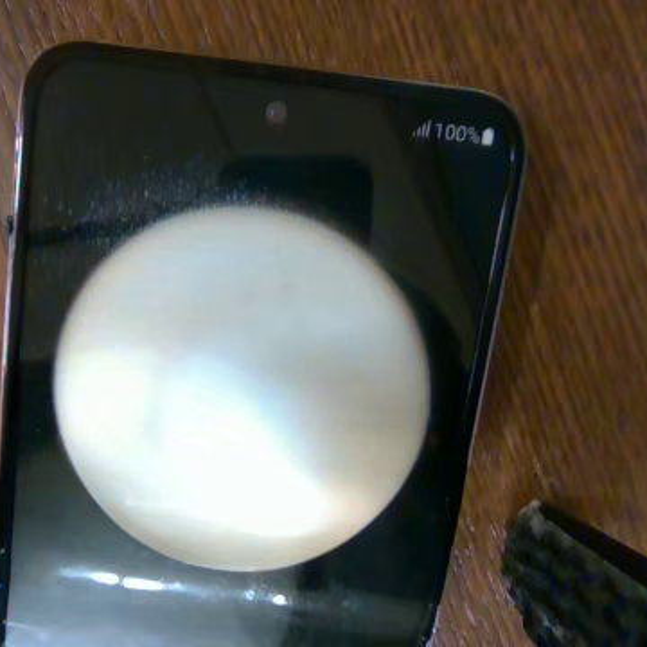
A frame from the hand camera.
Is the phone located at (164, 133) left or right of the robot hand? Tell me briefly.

Left for the phone.

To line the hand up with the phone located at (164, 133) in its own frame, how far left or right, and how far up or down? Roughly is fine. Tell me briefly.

The gripper should go 1 cm left and 6 cm up.

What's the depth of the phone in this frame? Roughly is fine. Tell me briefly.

Roughly 8 cm.

